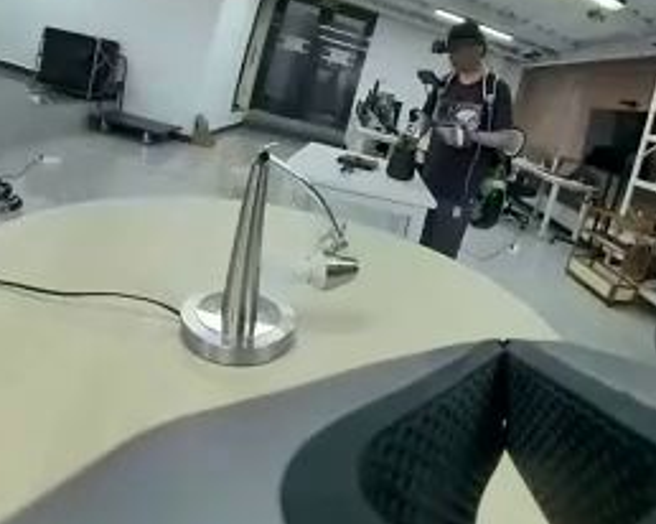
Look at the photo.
Of the lamp at 240,278 and the surface at 598,291, the one nearer the lens is the lamp at 240,278.
Of the surface at 545,57 and the surface at 481,235, the one with the larger depth is the surface at 545,57.
Out of the surface at 519,39 and the surface at 235,337, the one further from the camera is the surface at 519,39.
The estimated depth of the surface at 311,156 from the camera is 1.77 meters.
